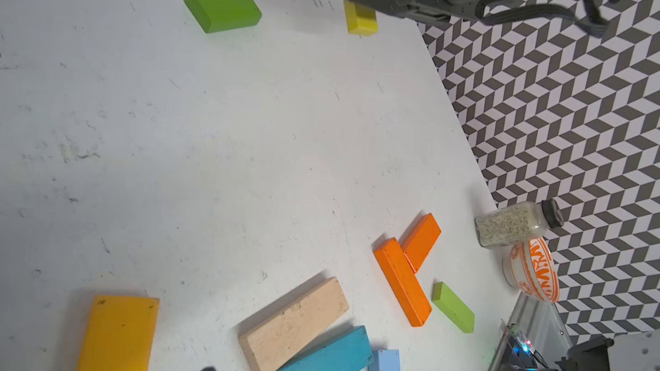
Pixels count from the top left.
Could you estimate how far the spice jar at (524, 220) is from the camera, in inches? 18
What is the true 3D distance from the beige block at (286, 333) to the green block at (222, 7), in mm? 260
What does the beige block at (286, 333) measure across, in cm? 3
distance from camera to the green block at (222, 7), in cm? 27
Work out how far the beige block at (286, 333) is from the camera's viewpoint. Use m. 0.22
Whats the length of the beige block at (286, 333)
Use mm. 92
